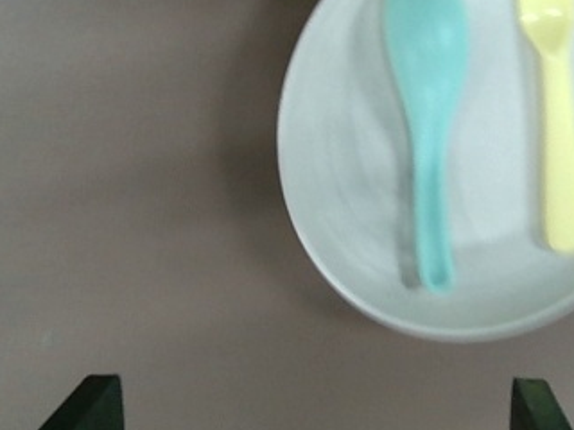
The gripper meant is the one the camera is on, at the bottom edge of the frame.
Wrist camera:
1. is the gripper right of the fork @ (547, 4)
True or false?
false
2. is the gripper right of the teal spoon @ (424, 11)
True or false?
false
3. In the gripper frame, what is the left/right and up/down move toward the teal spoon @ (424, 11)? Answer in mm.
right: 36 millimetres, up: 113 millimetres
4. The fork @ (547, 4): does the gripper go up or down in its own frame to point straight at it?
up
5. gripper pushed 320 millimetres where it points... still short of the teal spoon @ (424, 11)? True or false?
false
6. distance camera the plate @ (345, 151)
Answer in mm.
304 millimetres
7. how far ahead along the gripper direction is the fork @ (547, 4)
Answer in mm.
154 millimetres
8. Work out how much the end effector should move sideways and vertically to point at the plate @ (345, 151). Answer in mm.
right: 3 millimetres, up: 55 millimetres
